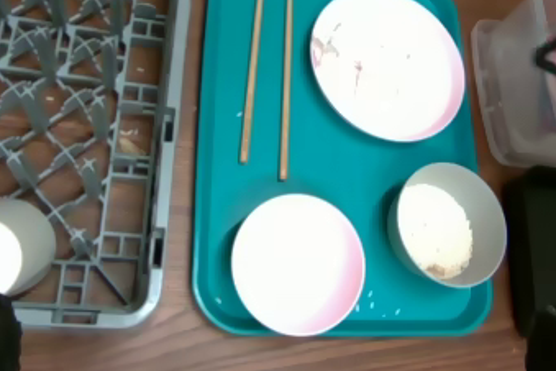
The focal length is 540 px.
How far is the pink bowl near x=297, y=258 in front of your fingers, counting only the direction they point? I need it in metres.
0.31 m
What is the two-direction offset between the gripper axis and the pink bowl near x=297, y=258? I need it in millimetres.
right: 20 mm / down: 241 mm
